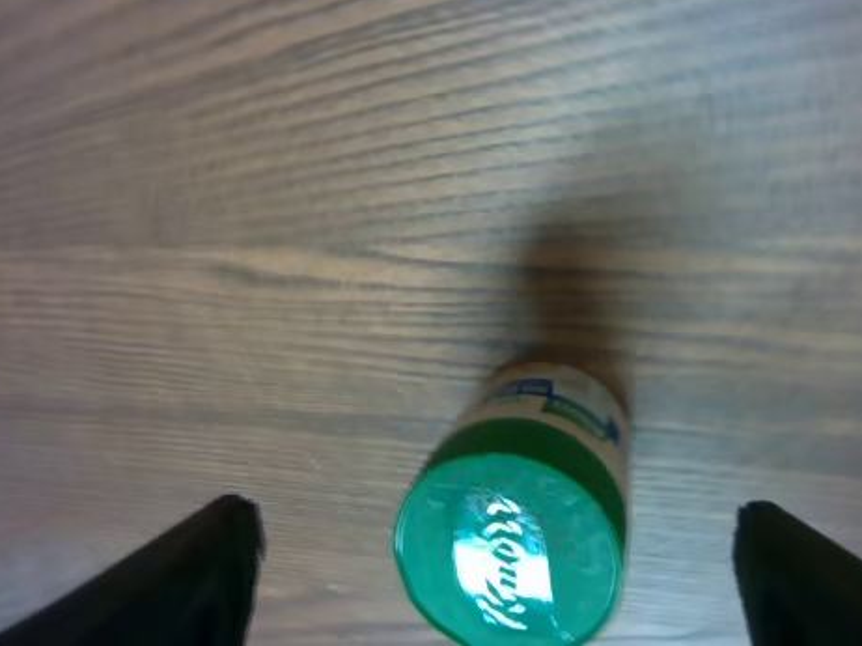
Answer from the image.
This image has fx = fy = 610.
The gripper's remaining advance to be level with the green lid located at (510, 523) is 4.4 centimetres.
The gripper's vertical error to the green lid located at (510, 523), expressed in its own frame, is 4.2 centimetres down.
